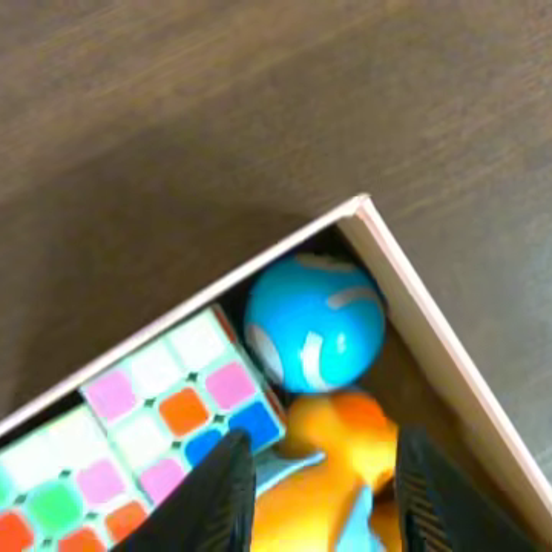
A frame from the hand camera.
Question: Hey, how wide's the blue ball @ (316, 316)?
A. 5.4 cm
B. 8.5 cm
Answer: A

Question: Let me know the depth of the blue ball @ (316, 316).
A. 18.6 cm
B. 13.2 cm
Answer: A

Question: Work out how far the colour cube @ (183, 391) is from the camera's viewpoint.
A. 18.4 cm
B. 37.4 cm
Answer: A

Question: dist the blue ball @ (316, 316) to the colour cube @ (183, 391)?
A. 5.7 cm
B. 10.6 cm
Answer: A

